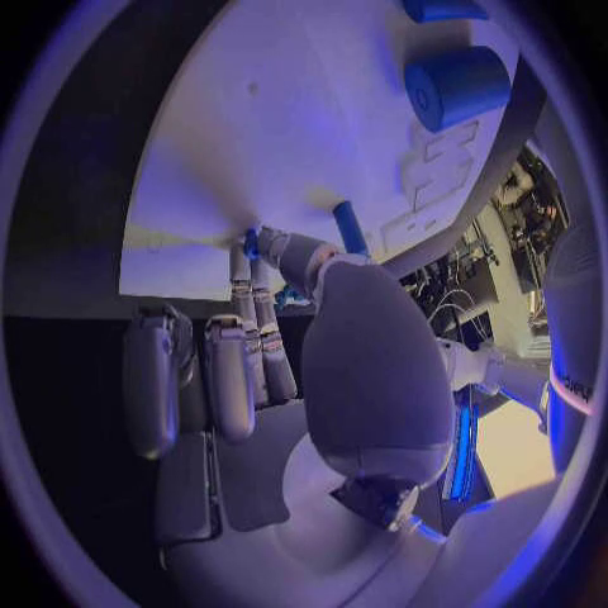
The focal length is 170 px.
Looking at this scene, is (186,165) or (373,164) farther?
(373,164)

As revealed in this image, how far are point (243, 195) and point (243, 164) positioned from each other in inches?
0.79

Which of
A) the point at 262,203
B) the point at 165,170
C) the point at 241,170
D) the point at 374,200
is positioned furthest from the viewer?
the point at 374,200

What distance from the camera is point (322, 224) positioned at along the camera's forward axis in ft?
0.512

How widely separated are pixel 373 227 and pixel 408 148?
0.322 ft

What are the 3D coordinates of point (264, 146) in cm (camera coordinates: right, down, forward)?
(-1.9, -6.7, 7.5)

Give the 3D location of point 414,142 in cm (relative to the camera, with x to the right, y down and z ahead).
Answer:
(8.9, -9.8, 9.0)

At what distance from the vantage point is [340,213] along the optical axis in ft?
0.403

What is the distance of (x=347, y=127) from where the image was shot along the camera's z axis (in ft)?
0.250

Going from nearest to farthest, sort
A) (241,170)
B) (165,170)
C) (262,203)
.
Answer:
1. (165,170)
2. (241,170)
3. (262,203)

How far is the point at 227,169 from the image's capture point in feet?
0.256

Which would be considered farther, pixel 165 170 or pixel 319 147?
pixel 319 147

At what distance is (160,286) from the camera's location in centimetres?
14.9

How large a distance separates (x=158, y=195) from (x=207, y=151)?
0.036m

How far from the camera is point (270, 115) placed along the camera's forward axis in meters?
0.062

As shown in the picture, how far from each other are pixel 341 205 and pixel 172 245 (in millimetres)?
134

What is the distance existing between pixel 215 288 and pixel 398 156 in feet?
0.730

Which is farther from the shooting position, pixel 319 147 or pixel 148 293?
pixel 148 293

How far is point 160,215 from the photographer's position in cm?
8.1

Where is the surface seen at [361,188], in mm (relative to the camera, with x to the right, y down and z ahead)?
(53, -78, 126)

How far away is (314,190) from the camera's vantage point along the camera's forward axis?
11.5cm

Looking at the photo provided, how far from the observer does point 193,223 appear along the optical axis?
3.95 inches

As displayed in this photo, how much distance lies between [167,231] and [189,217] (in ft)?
0.065
